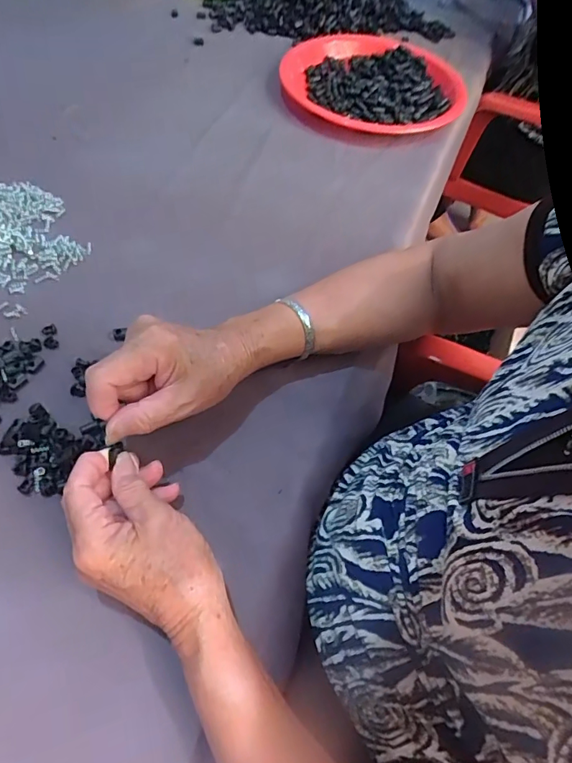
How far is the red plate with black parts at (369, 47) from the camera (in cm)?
70.8
